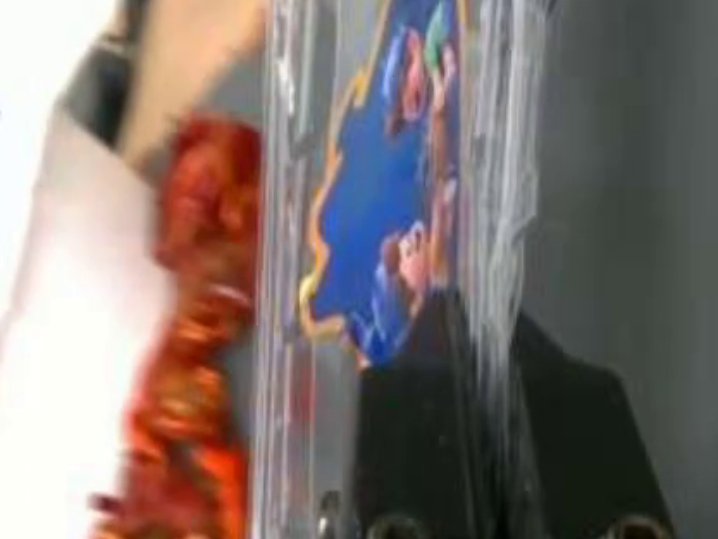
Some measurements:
The distance from the camera to pixel (148, 68) comes out to 68 cm.
The depth of pixel (147, 143) is 63 cm.
A straight line from pixel (147, 143) to pixel (31, 9) would be 29 cm long.
Between pixel (694, 78) and pixel (31, 9), the nearer to the camera turns out to be pixel (694, 78).
The depth of pixel (123, 228) is 45 cm.
Pixel (615, 57) lies at roughly 24 cm from the camera.
Taking depth into account, pixel (123, 228) and pixel (159, 384) are 8 cm apart.
